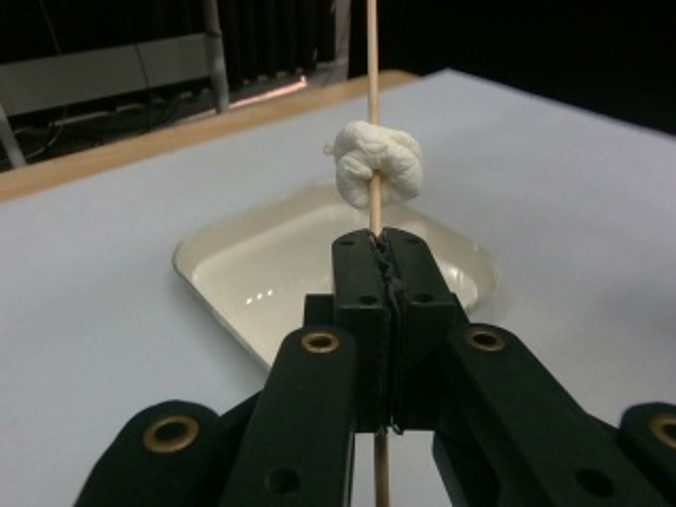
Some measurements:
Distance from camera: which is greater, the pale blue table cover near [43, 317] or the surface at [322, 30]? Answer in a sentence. Between the pale blue table cover near [43, 317] and the surface at [322, 30], the one lying at greater depth is the surface at [322, 30].
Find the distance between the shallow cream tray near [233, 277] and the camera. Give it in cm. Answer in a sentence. Looking through the camera, the shallow cream tray near [233, 277] is about 28.0 cm away.
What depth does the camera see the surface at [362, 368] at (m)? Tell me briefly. The surface at [362, 368] is at a depth of 0.080 m.
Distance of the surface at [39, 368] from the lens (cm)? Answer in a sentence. Relative to the camera, the surface at [39, 368] sits at a depth of 22.5 cm.
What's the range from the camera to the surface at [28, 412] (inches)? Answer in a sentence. The surface at [28, 412] has a depth from the camera of 8.1 in.
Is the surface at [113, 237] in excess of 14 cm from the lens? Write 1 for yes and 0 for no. 1
